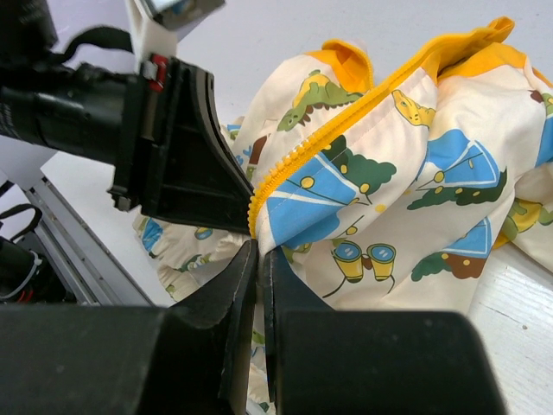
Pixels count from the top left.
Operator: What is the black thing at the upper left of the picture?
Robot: Part of another robotic arm or gripper
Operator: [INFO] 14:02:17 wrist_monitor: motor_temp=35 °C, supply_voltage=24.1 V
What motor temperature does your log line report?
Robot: 35 °C
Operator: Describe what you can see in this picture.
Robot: A black gripper is holding the edge of a cream-coloured fabric item with a yellow zip and a colourful camping print, while another black robotic device reaches in from the left over a white surface.
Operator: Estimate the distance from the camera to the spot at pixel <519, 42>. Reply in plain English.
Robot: The camera is separated from the spot at pixel <519, 42> by 13.4 inches.
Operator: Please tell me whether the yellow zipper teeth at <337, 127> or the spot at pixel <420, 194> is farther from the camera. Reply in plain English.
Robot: Of the yellow zipper teeth at <337, 127> and the spot at pixel <420, 194>, the more remote from the camera is the spot at pixel <420, 194>.
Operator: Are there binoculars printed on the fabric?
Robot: Yes, yellow and blue ones.
